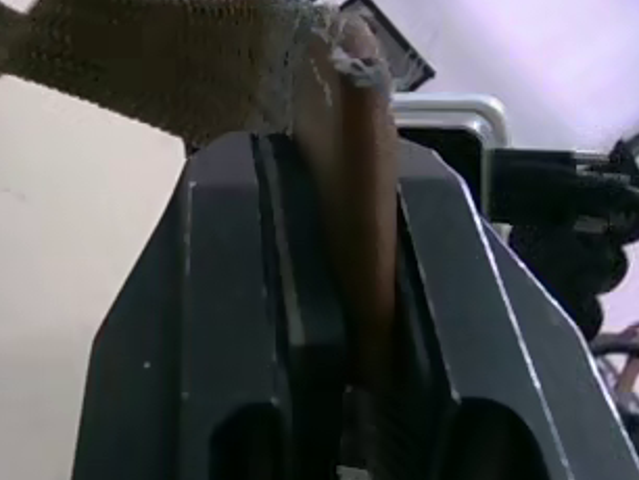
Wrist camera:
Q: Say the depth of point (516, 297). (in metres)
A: approximately 0.067 metres
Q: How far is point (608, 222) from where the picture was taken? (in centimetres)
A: approximately 21.5 centimetres
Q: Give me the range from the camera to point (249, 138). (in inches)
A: approximately 3.0 inches
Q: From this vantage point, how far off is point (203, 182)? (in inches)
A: approximately 2.8 inches
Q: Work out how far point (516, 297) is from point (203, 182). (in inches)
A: approximately 1.1 inches
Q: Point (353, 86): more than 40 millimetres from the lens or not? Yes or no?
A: yes
